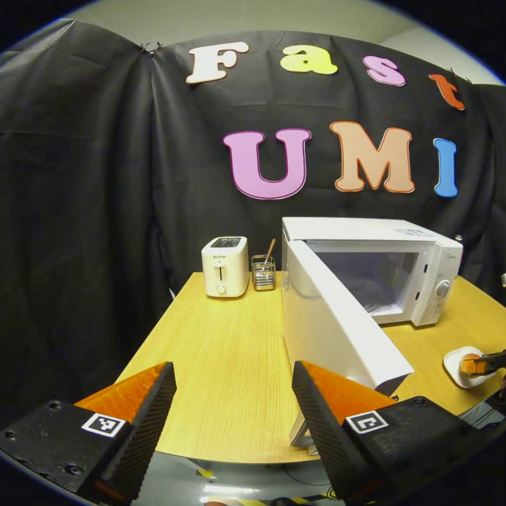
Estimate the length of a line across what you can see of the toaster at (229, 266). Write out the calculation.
Actual size ≈ 12.8 cm
Edge pixels: (202, 268), (247, 266)
Apparent size = sqrt((247 - 202)^2 + (268 - 266)^2) = 45 px
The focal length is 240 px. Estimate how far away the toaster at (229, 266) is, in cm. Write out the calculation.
Depth = focal length * actual size / apparent size = 240 * 12.8 / 45 = 68.3 cm
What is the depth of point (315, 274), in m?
0.266
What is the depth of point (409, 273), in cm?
43.8
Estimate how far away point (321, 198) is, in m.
0.761
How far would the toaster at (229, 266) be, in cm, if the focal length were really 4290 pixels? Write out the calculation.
Depth = focal length * actual size / apparent size = 4290 * 12.8 / 45 = 1220.3 cm
